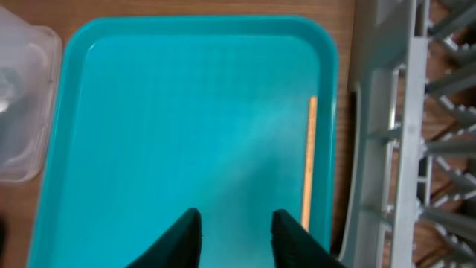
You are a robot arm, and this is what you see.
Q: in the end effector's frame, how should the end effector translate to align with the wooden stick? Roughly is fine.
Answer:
Right by 7 cm, up by 0 cm.
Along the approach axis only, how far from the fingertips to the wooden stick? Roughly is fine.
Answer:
15 cm.
